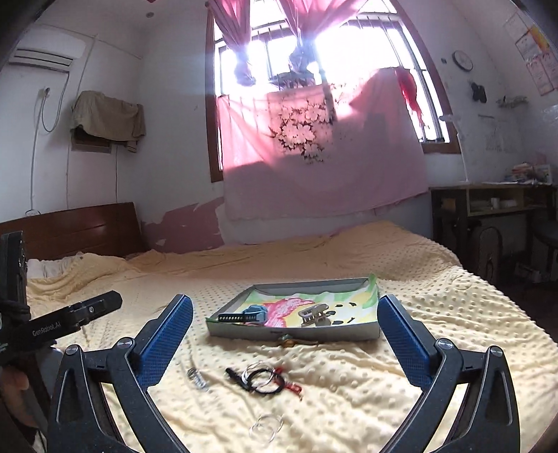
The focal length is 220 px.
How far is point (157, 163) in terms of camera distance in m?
1.61

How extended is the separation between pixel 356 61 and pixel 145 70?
6.726 ft

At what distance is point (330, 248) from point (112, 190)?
5.786 feet

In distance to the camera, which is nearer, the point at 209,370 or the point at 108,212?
the point at 209,370

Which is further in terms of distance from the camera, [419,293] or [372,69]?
[372,69]

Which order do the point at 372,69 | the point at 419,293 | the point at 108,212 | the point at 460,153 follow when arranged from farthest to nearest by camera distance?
1. the point at 108,212
2. the point at 372,69
3. the point at 460,153
4. the point at 419,293

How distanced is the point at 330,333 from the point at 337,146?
1178mm

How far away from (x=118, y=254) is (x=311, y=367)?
1752 mm

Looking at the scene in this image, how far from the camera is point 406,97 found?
43.80 inches

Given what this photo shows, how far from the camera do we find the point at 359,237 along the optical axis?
1.02 meters

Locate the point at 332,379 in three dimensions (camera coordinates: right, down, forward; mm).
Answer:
(73, 208, 239)

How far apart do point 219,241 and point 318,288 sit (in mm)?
1122

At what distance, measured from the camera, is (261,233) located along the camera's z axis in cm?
146.3

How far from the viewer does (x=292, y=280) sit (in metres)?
0.83

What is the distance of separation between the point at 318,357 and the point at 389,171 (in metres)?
1.19

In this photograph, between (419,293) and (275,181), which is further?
(275,181)

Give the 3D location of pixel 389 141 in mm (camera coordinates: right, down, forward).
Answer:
(667, -526, 1146)

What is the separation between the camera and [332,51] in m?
1.19

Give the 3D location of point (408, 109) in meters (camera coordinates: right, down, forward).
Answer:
(0.850, -0.784, 1.117)

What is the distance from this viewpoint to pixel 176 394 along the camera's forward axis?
0.745 feet

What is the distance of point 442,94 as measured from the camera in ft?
3.28

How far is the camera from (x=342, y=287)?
55.1cm

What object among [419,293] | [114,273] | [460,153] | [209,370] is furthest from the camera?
[460,153]
